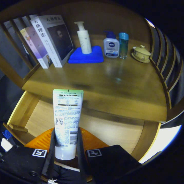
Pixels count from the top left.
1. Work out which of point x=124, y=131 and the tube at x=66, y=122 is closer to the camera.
tube at x=66, y=122
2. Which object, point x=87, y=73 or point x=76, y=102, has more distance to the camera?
point x=87, y=73
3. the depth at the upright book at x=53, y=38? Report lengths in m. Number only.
0.202
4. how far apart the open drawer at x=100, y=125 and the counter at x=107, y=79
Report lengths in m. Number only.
0.183
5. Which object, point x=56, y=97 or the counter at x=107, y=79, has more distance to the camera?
counter at x=107, y=79
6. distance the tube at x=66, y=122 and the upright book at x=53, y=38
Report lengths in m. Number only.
0.284
